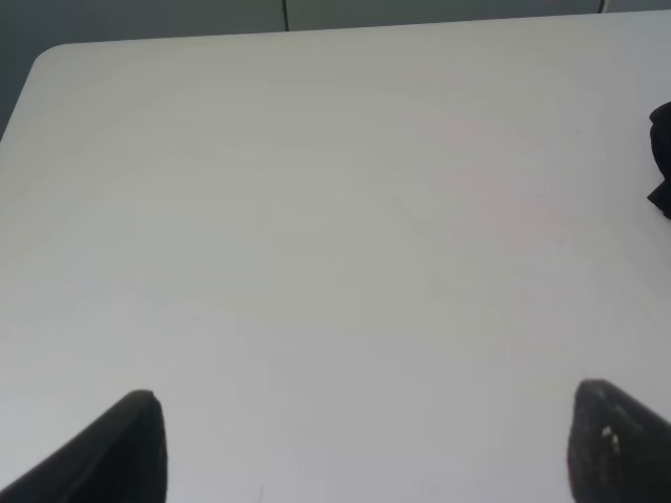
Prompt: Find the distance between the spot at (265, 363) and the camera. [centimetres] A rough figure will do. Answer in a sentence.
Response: The spot at (265, 363) lies at roughly 42 cm from the camera.

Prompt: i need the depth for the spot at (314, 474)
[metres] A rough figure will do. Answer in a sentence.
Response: The spot at (314, 474) appears at a camera distance of 0.37 m.

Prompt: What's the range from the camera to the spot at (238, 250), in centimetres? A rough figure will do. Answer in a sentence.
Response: The spot at (238, 250) appears at a camera distance of 48 cm.

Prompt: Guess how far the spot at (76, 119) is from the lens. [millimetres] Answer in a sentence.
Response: The depth of the spot at (76, 119) is 576 mm.

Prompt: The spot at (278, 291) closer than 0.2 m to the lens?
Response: No.

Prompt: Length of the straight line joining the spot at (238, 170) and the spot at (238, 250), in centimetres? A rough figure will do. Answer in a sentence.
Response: The spot at (238, 250) lies at a distance from the spot at (238, 170) of about 9 cm.

